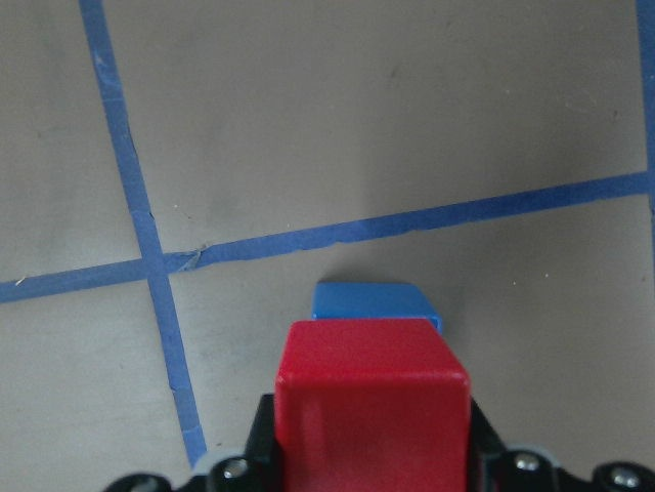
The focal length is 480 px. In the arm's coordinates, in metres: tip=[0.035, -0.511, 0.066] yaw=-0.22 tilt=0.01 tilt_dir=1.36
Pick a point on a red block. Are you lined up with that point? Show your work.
Red block: at (369, 405)
Where the gripper would land: (364, 417)
Error right in the picture ≈ -0.001 m
Error up in the picture ≈ 0.022 m
Picture right, in the arm's axes = (cos(yaw), sin(yaw)) = (cos(-0.22), sin(-0.22)) = (0.976, -0.218)
Picture up, in the arm's axes = (-sin(yaw), cos(yaw)) = (0.218, 0.976)
Move = error right · picture right + error up · picture up = -0.001 · (0.976, -0.218) + 0.022 · (0.218, 0.976) = (0.004, 0.022) m
Target = tip + move = (0.035, -0.511) + (0.004, 0.022) = (0.039, -0.489) m
Length of the move = √(0.004² + 0.022²) = 0.022 m
Lined up (within 0.02 m)? 0.022 ≥ 0.02, so no
